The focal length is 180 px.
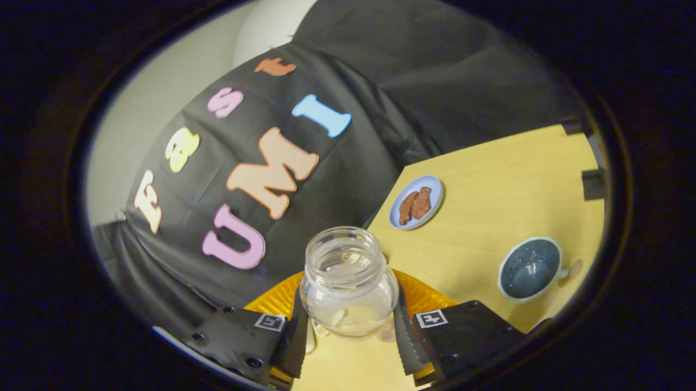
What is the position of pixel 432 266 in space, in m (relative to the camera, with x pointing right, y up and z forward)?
(0.173, -0.162, 0.338)

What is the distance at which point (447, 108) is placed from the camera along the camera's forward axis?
2.341ft

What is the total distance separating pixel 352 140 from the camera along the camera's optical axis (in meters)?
0.802

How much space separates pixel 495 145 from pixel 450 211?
33.6cm

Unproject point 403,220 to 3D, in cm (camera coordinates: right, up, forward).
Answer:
(14.8, -6.2, 50.4)

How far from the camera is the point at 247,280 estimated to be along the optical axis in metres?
0.621

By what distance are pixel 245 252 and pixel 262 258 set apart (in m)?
0.081

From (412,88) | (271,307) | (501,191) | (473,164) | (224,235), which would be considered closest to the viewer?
(271,307)

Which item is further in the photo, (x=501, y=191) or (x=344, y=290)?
(x=501, y=191)

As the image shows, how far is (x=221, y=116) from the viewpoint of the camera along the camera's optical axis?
60.9 centimetres

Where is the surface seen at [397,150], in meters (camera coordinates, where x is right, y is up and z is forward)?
(0.235, 0.307, 0.873)

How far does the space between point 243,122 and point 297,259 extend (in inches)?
30.22

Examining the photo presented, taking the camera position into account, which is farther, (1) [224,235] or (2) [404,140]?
(2) [404,140]

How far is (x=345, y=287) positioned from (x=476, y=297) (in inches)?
11.20

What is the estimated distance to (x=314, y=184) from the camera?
0.734m

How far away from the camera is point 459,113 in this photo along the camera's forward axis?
68.9cm

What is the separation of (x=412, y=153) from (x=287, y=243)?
0.807 metres

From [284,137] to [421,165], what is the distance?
0.617 meters

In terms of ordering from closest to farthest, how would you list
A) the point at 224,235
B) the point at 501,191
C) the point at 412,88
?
the point at 501,191, the point at 224,235, the point at 412,88

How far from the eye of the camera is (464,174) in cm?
46.8

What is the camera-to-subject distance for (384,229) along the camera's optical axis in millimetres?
567

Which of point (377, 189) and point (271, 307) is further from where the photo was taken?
point (377, 189)

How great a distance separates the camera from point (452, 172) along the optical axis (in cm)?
52.0
